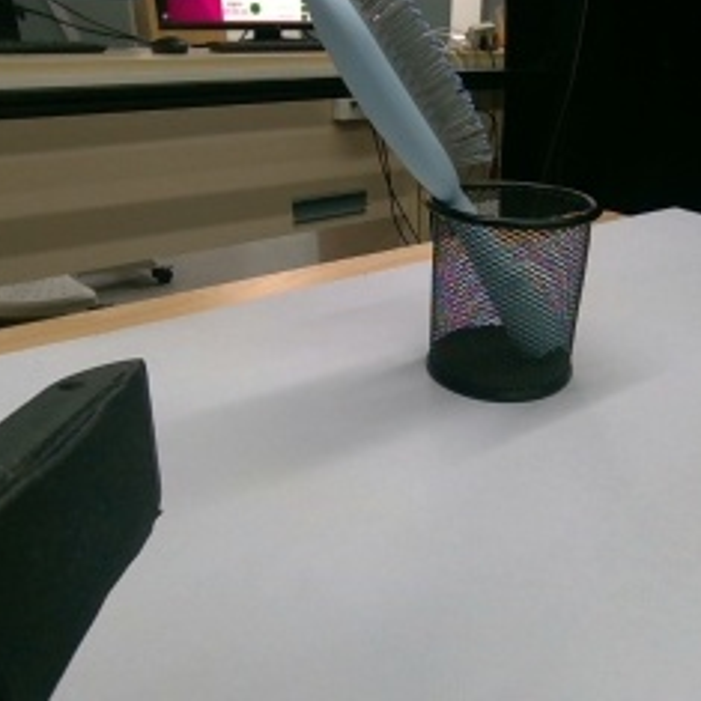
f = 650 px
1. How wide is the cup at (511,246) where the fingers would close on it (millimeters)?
Somewhere near 75 mm.
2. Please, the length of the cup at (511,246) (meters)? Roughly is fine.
I'd guess 0.13 m.
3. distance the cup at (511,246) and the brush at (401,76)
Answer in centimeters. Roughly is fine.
Best guess: 9 cm.
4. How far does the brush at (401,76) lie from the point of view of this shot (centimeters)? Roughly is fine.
The depth is 27 cm.
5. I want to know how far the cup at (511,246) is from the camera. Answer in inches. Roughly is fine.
Somewhere near 12 in.
